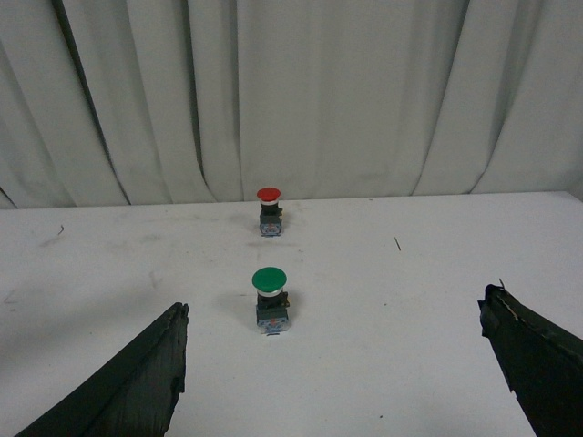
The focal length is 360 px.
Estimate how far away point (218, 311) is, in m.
0.465
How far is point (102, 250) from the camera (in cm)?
58.7
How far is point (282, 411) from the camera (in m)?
0.350
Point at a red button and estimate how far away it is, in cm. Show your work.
Position in the image: (268, 195)
Endpoints: (257, 194), (280, 194)
Apparent size = 280 - 257 = 23 px
True size ≈ 3.7 cm
Depth = focal length × true size / apparent size = 360 × 3.7 / 23 = 57.9 cm
